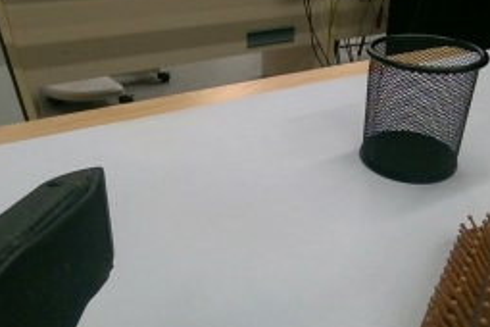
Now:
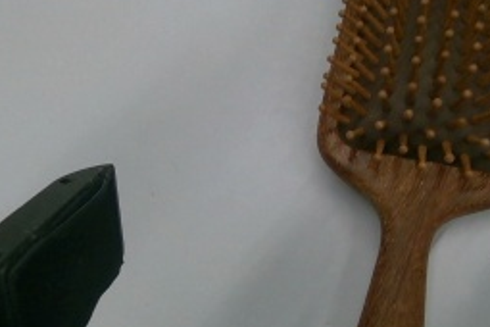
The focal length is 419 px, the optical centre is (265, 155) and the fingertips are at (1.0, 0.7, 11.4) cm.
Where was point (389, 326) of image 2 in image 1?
out of view
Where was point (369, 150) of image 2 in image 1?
out of view
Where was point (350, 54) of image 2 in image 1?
[456, 286]
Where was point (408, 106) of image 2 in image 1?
out of view
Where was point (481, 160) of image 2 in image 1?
out of view
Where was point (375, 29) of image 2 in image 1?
[479, 272]
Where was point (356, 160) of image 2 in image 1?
out of view
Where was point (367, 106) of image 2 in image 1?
out of view
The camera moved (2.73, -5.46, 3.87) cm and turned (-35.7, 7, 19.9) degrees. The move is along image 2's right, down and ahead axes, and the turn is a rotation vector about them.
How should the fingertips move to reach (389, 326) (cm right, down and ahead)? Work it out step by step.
Match in image 1: out of view, so can't triangulate
Depth ≈ 13.6 cm
Right of the camera = (x - centre x) · depth / focal length = (389 - 265) · 13.6 / 419 = 4.0 cm
Down from the camera = (y - centre y) · depth / focal length = (326 - 155) · 13.6 / 419 = 5.6 cm
From the fingertips = (right, down, depth) - fingertips = (4.0, 5.6, 13.6) - (1.0, 0.7, 11.4) = (3.0, 4.9, 2.2) cm
Between the fingers? no
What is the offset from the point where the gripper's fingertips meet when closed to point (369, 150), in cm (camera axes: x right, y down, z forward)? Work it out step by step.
Match in image 1: out of view, so can't triangulate
Depth ≈ 16.0 cm
Right of the camera = (x - centre x) · depth / focal length = (369 - 265) · 16.0 / 419 = 4.0 cm
Down from the camera = (y - centre y) · depth / focal length = (150 - 155) · 16.0 / 419 = -0.2 cm
From the fingertips = (right, down, depth) - fingertips = (4.0, -0.2, 16.0) - (1.0, 0.7, 11.4) = (3.0, -0.9, 4.6) cm
Between the fingers? no
